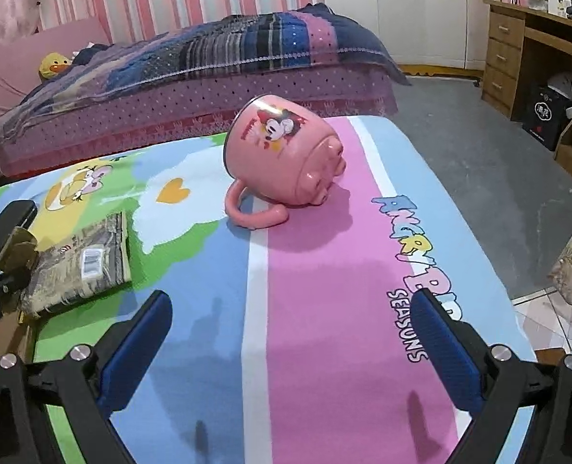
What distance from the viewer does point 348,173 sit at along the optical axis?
0.25 meters

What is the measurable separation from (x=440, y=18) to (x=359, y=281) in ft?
8.26

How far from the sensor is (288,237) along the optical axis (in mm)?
212

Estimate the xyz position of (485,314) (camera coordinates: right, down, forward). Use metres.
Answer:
(0.119, 0.053, 0.145)

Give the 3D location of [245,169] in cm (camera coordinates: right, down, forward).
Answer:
(-3.0, -4.5, 21.3)

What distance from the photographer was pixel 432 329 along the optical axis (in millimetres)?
91

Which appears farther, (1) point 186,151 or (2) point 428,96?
(2) point 428,96

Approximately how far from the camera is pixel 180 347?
16.0 centimetres

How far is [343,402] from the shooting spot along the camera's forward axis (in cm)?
12.8

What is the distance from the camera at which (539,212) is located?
0.82m

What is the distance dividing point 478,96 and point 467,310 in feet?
7.17

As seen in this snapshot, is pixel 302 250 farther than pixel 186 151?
No

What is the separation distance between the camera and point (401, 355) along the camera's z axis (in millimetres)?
139

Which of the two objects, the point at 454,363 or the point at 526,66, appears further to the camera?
the point at 526,66

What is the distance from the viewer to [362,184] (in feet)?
0.78

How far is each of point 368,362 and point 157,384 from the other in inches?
4.61

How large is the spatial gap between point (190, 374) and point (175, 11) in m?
3.10

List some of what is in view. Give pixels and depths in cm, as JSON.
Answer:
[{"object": "pink mug", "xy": [284, 164], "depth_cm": 19.5}, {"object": "bed", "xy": [202, 72], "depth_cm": 82.5}, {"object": "cartoon-printed tablecloth", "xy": [336, 298], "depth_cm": 17.1}]
